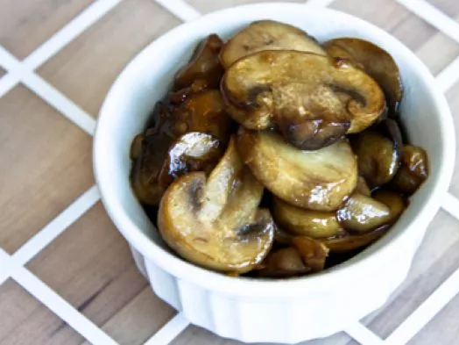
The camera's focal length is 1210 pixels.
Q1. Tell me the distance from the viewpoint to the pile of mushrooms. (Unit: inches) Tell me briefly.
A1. The depth is 11.4 in.

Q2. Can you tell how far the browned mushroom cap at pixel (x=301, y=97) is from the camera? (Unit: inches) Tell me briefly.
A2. About 11.4 in.

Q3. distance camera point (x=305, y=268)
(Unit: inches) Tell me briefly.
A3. I'd estimate 11.4 in.

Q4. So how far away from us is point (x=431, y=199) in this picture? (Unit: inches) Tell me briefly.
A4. Approximately 11.6 in.

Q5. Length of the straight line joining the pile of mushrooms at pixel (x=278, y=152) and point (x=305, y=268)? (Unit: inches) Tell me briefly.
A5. It's about 1.1 in.

